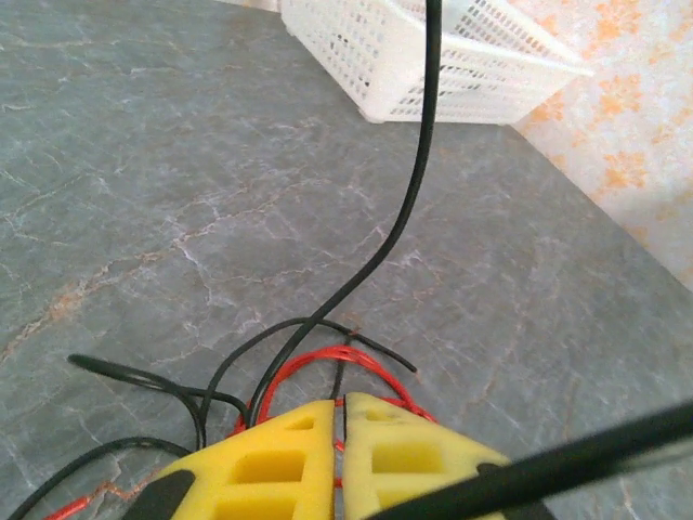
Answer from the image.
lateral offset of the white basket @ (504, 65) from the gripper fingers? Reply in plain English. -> Roughly 145 mm to the right for the white basket.
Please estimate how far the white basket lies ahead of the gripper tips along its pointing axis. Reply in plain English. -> That'd be 367 mm.
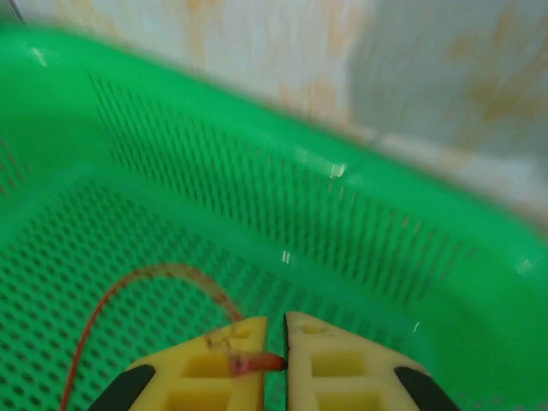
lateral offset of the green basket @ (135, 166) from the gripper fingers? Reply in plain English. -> Roughly 100 mm to the left for the green basket.
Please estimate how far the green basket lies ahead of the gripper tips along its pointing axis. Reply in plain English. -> That'd be 159 mm.
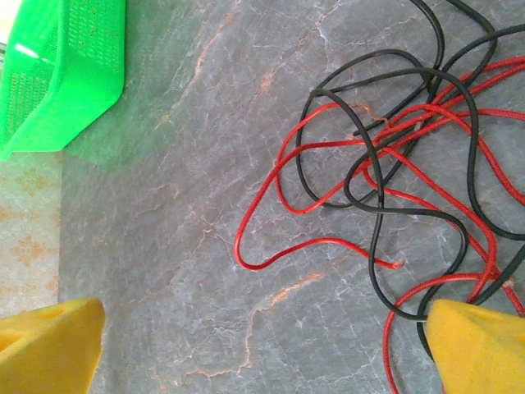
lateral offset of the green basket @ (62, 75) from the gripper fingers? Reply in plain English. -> Roughly 246 mm to the left for the green basket.
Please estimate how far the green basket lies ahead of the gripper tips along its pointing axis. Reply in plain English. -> That'd be 338 mm.
